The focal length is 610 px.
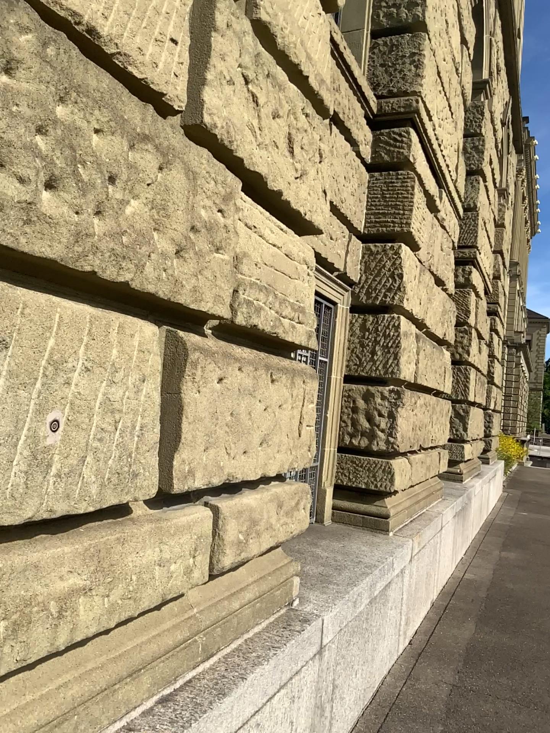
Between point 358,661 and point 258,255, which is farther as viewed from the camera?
point 358,661

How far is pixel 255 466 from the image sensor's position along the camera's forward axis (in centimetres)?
203

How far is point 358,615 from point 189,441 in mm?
1740

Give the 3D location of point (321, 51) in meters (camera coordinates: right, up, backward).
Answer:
(0.20, 1.32, -2.62)

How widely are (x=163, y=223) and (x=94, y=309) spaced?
0.31 meters

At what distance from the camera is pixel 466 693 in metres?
3.47

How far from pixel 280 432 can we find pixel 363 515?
7.05 feet

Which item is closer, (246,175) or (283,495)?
(246,175)

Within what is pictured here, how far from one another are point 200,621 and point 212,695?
0.69 ft

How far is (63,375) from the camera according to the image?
48.8 inches

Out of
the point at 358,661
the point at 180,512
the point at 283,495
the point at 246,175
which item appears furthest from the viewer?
the point at 358,661

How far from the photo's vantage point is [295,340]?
94.7 inches

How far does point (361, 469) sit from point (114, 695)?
295 centimetres

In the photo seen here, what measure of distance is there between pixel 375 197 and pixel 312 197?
1908 millimetres

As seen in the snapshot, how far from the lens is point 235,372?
6.32 ft

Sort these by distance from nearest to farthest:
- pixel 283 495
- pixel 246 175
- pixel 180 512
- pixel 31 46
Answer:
pixel 31 46 → pixel 180 512 → pixel 246 175 → pixel 283 495

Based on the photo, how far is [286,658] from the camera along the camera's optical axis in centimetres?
212

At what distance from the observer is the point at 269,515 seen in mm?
2266

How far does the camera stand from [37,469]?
46.5 inches

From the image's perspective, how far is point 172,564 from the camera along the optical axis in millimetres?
1620

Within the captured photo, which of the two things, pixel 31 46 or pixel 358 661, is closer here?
pixel 31 46

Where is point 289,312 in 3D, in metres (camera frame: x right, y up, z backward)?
(0.06, 0.18, -2.33)

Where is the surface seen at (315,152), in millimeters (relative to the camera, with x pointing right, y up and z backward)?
(171, 859, -2539)
